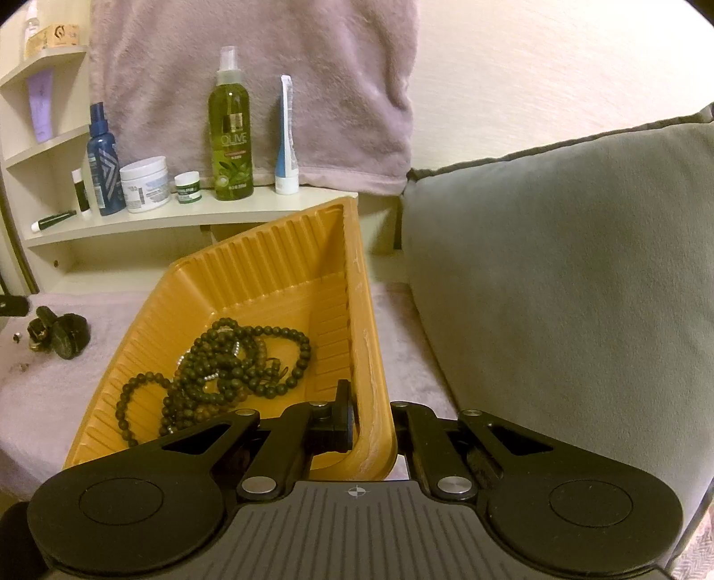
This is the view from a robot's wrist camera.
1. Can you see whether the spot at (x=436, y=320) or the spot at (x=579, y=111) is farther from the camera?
the spot at (x=579, y=111)
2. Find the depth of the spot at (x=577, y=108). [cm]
35.4 centimetres
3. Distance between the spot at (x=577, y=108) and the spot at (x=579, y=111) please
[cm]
0.6 centimetres
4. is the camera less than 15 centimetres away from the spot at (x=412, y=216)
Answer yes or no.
no
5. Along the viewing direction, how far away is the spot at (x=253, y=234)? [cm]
30.9 centimetres
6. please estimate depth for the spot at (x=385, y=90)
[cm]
32.1 centimetres
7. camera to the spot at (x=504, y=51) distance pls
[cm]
31.5 centimetres
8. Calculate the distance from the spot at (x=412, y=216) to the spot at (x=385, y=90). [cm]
15.4 centimetres
